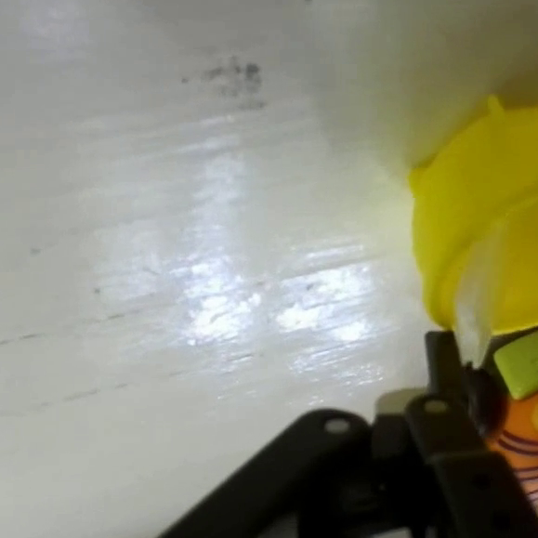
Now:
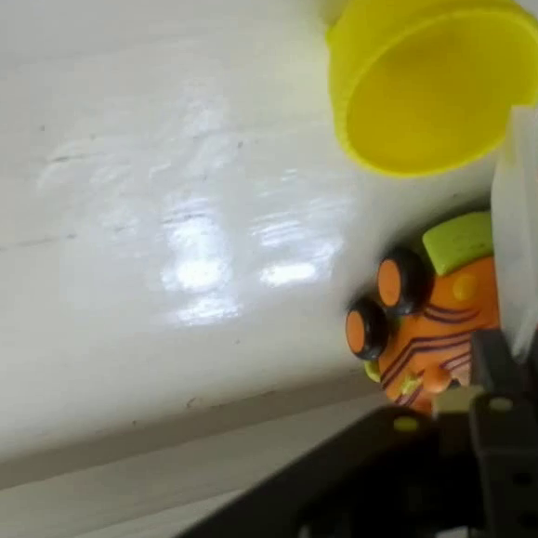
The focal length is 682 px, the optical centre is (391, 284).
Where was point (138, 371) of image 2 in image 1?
[181, 497]
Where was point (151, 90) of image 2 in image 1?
[216, 245]
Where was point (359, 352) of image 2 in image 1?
hidden
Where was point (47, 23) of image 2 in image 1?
[107, 192]
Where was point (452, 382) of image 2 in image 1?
hidden
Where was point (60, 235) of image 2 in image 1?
[107, 386]
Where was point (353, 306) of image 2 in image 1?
hidden
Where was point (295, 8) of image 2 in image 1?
[380, 155]
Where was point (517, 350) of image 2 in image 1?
on the gripper
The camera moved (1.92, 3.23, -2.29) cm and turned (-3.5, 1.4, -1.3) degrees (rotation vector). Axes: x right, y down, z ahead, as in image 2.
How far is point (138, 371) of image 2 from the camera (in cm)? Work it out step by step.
Match in image 1: (181, 497)
Lens distortion: small
Corrected for the turn = (181, 497) rotated by (3.5, -1.4, 1.3) degrees = (162, 449)
Disparity in y = 449 − 371 = 78 px
Pixels from centre = 449 − 284 = 165 px
Depth = (focal length × move down − pixels from centre × move ahead) ÷ disparity = (682 × 3.23 − 165 × (-2.29)) ÷ 78 = (2202.86 − (-377.85)) ÷ 78 = 2580.71 ÷ 78 = 33.1 cm
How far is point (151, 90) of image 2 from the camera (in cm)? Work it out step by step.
Match in image 1: (216, 245)
Lens distortion: small
Corrected for the turn = (216, 245) rotated by (3.5, -1.4, 1.3) degrees = (199, 198)
Disparity in y = 198 − 90 = 108 px
Pixels from centre = 198 − 284 = -86 px
Depth = (focal length × move down − pixels from centre × move ahead) ÷ disparity = (682 × 3.23 − (-86) × (-2.29)) ÷ 108 = (2202.86 − 196.94) ÷ 108 = 2005.92 ÷ 108 = 18.6 cm
